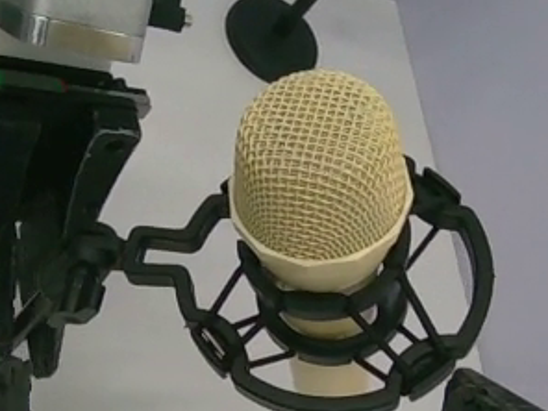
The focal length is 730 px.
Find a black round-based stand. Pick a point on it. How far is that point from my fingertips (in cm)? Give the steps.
Where the fingertips would meet: pixel (231, 379), depth: about 14.9 cm
Black round-based stand: pixel (269, 50), depth: about 75.2 cm
Forward = object depth - fingertip depth = 75.2 - 14.9 = 60.3 cm
Right of the fingertips: about 2.8 cm
Down from the fingertips: about -26.8 cm
Straight-line distance = sqrt(forward^2 + right^2 + down^2) = sqrt(60.3^2 + 2.8^2 + (-26.8)^2) = 66.0 cm
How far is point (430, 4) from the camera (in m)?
0.871
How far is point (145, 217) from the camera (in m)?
0.627
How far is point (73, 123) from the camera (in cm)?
28.6
